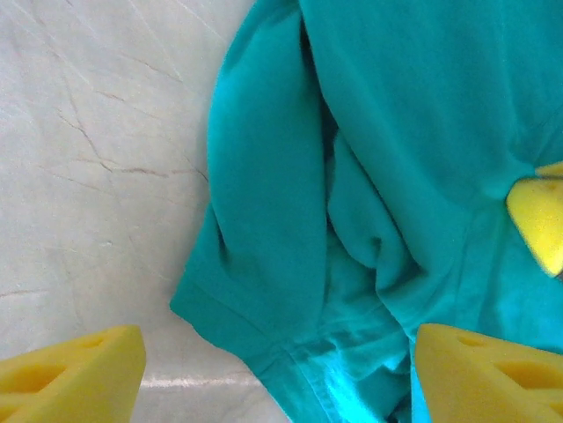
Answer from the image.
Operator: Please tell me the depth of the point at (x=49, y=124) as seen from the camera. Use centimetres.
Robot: 12.2 centimetres
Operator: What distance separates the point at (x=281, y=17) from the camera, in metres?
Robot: 0.142 metres
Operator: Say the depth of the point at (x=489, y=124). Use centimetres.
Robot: 16.5 centimetres
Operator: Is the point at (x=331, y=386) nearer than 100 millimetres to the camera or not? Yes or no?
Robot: No
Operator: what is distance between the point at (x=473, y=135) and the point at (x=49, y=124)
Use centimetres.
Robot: 18.2 centimetres
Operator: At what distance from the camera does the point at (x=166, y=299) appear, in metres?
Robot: 0.141 metres
